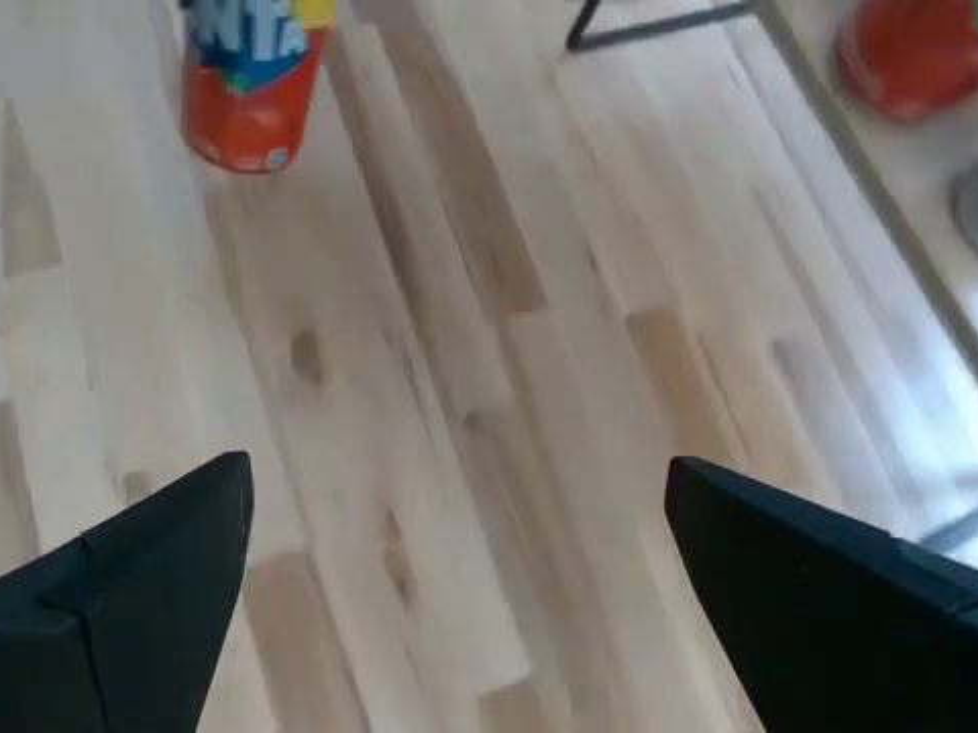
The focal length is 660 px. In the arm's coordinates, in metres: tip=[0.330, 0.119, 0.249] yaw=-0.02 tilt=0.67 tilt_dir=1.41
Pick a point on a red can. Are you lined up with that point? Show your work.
Red can: pixel (919, 60)
Where the gripper would land if lowered vertically: (377, 544)
Gap right in the picture ≈ 0.209 m
Gap up in the picture ≈ 0.188 m
Picture right, in the arm's axes = (cos(yaw), sin(yaw)) = (cos(-0.02), sin(-0.02)) = (1.000, -0.020)
Picture up, in the arm's axes = (-sin(yaw), cos(yaw)) = (0.020, 1.000)
Move = gap right × picture right + gap up × picture up = 0.209 × (1.000, -0.020) + 0.188 × (0.020, 1.000) = (0.213, 0.184) m
New position = tip + move = (0.330, 0.119) + (0.213, 0.184) = (0.543, 0.303) m
Distance to move = √(0.213² + 0.184²) = 0.281 m
Lined up (within 0.02 m)? 0.281 ≥ 0.02, so no
